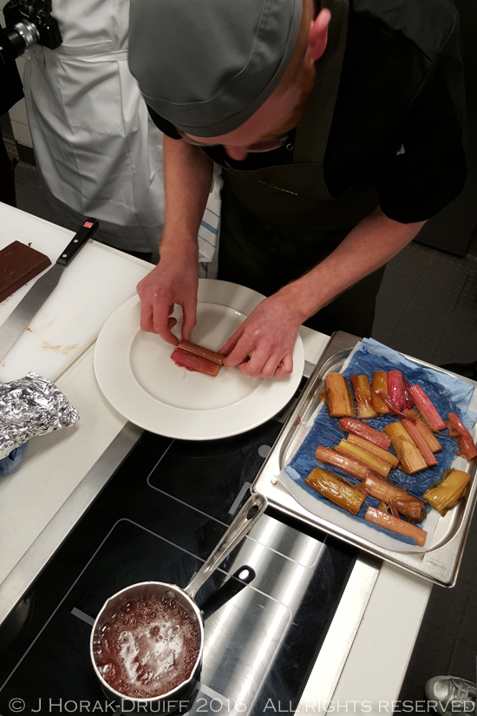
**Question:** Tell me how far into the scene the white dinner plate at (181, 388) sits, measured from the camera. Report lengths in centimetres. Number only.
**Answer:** 99

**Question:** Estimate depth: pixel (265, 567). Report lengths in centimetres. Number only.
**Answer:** 87

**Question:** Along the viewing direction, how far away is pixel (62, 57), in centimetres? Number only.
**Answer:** 148

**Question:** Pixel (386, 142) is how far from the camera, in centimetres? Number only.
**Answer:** 92

